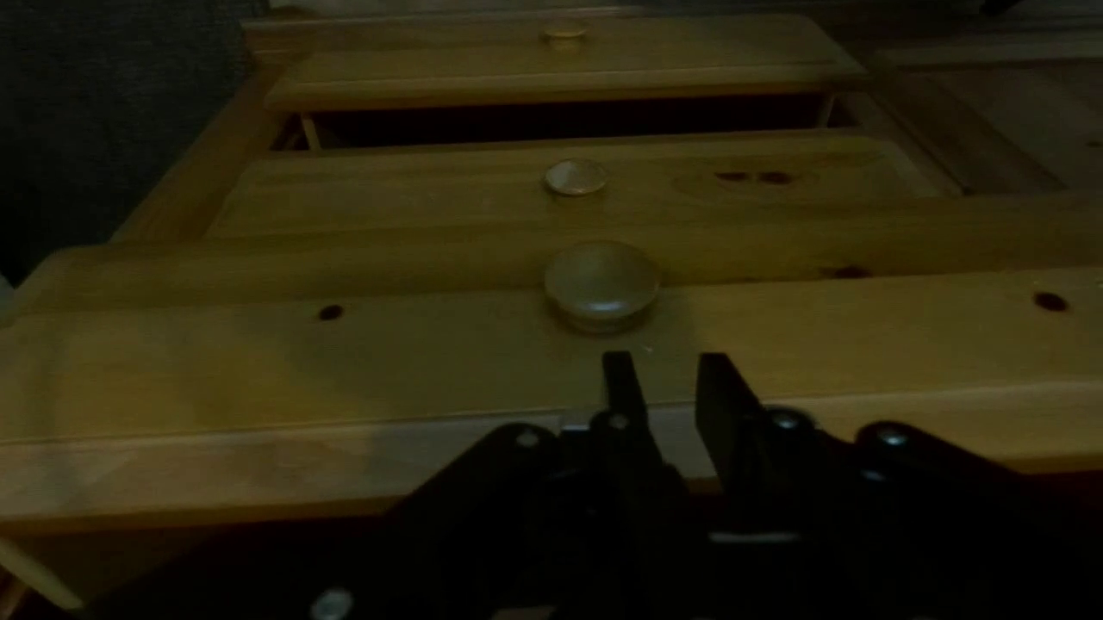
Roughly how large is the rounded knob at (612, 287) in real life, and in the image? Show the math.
Real size ≈ 4.3 cm
Edges: (545, 287), (658, 287)
Apparent size = 658 - 545 = 113 px
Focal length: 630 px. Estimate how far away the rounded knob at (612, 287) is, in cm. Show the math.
Depth = focal length * real size / apparent size = 630 * 4.3 / 113 = 24.0 cm
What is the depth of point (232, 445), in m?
0.22
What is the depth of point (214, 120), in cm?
60.6
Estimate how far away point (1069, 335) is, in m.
0.24
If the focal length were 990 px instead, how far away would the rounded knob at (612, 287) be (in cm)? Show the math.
Depth = focal length * real size / apparent size = 990 * 4.3 / 113 = 37.7 cm
